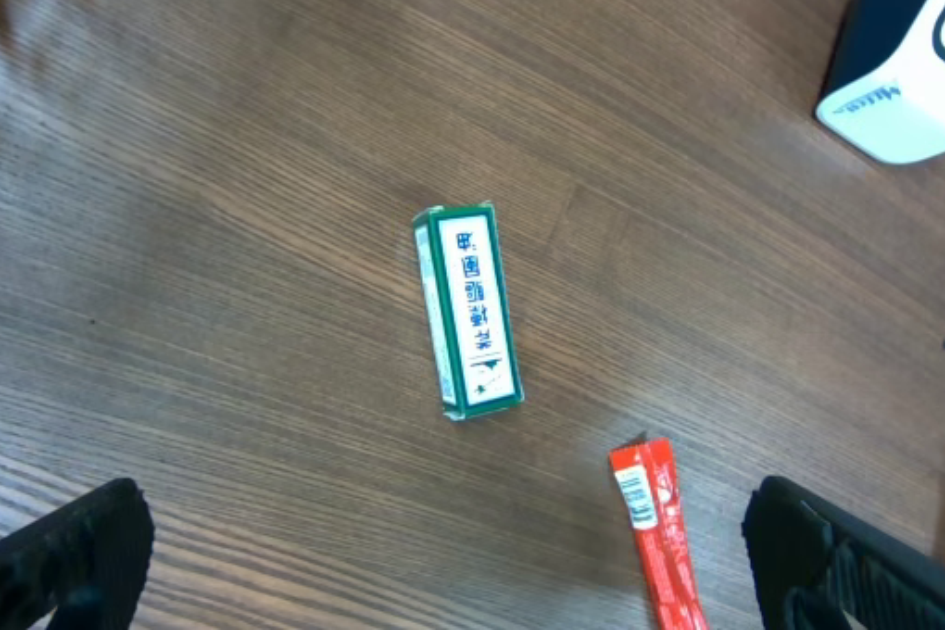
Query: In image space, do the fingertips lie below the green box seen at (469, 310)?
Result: Yes
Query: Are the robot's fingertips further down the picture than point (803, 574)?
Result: No
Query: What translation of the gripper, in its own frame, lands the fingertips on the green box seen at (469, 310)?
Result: Right by 8 millimeters, down by 52 millimeters, forward by 170 millimeters
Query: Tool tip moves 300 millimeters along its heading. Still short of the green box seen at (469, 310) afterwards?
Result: No
